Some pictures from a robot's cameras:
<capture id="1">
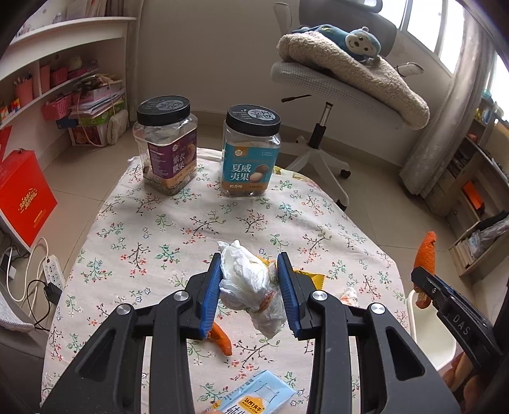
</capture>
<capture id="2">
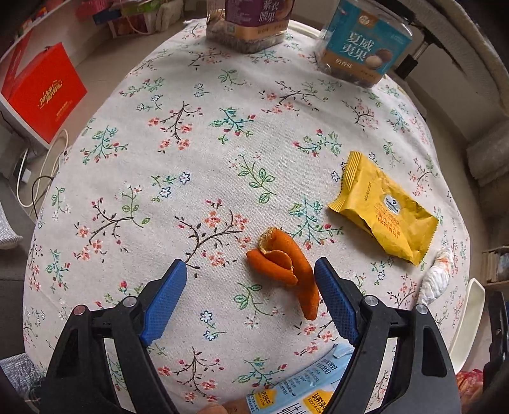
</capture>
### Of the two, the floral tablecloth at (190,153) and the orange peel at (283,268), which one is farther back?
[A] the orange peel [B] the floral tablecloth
B

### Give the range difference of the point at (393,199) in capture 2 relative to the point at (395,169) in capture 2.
-0.024 meters

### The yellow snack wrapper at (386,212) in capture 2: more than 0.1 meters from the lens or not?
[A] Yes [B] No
A

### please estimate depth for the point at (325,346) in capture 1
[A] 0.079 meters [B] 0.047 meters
B

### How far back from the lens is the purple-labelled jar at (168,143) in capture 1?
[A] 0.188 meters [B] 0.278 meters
B

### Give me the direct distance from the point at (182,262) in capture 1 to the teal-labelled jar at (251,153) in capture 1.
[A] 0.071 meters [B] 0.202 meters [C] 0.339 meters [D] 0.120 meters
B

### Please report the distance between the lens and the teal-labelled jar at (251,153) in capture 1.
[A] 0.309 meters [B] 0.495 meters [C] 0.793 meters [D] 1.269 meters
A

